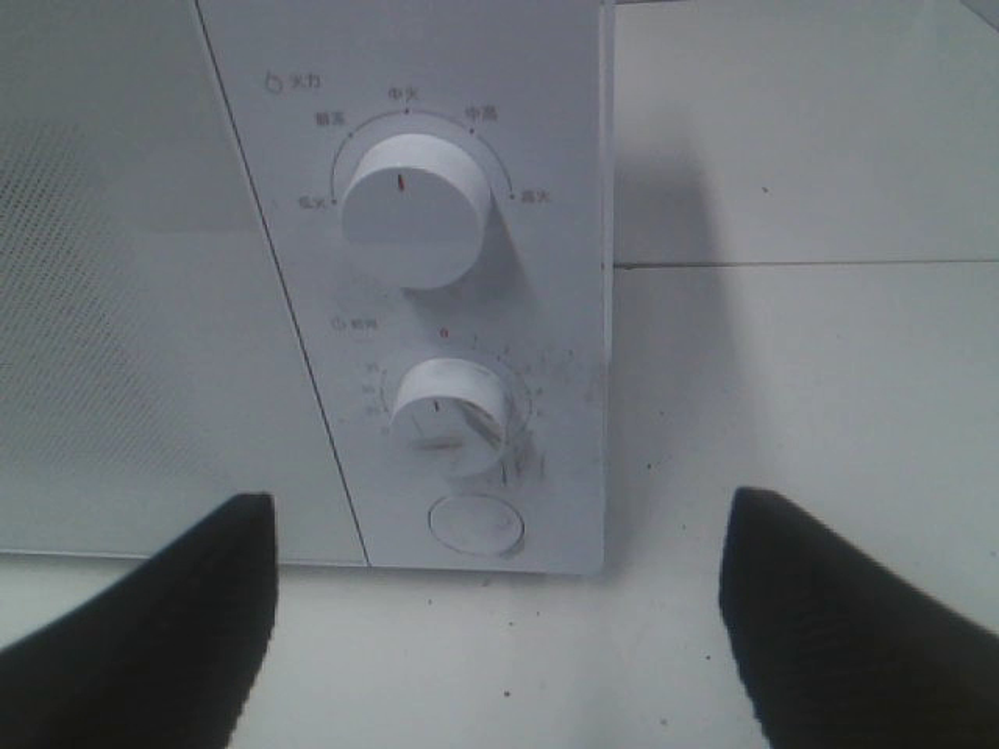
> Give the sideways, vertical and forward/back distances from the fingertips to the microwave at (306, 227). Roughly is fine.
Left: 51 millimetres, then up: 25 millimetres, then forward: 114 millimetres
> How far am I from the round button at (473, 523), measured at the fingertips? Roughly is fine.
Approximately 172 millimetres
